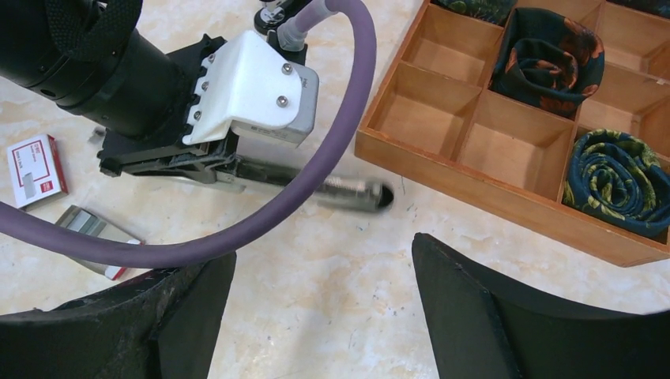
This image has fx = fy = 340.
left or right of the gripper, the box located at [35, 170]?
left
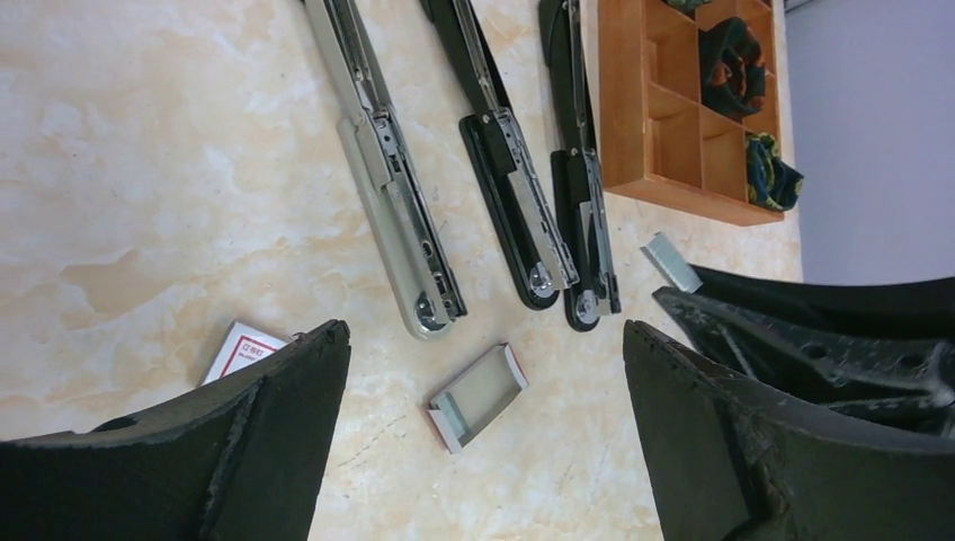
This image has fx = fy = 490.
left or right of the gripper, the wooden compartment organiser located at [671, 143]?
right
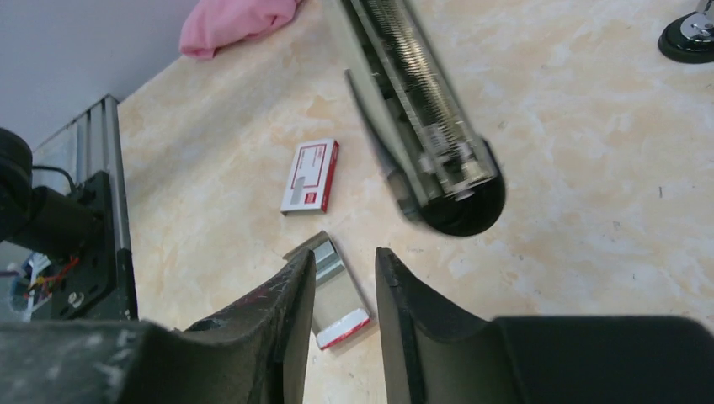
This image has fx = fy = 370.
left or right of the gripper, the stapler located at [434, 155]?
right
